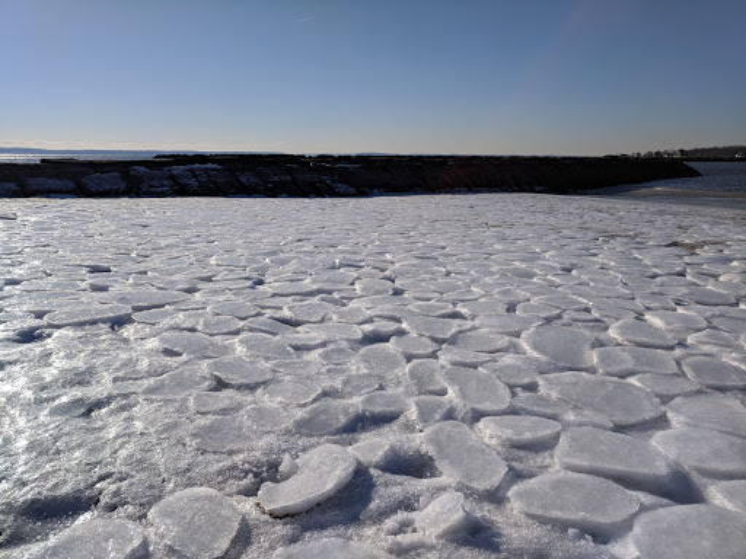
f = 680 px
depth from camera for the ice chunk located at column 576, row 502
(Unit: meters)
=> 2.466 m
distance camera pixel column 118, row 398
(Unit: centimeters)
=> 319.4 cm
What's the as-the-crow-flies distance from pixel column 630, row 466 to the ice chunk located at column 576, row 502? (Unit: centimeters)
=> 36.5 cm
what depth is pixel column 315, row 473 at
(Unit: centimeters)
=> 262.0 cm
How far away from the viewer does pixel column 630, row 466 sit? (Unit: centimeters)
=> 268.9 cm
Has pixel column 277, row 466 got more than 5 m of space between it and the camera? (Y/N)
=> N
